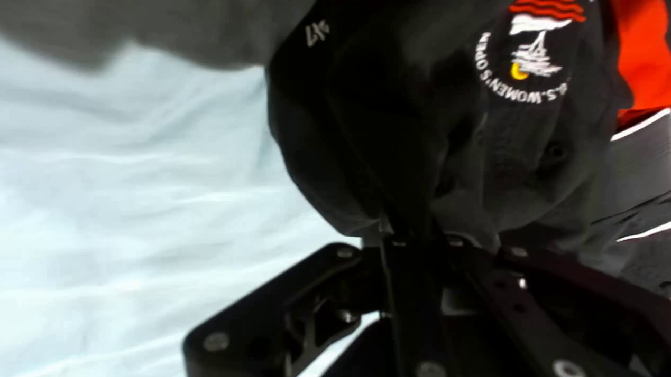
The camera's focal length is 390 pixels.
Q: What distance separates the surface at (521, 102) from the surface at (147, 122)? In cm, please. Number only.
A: 22.2
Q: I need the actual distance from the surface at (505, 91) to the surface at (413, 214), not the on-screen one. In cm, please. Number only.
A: 13.0
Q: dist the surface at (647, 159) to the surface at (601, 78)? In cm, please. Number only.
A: 12.3
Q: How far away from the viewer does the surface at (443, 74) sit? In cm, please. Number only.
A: 17.3
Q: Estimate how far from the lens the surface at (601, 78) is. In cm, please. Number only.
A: 25.3
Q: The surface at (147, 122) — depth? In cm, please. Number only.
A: 22.4
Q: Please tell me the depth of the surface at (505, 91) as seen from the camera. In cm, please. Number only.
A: 23.0
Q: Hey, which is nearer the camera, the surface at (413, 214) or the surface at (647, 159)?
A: surface at (413, 214)
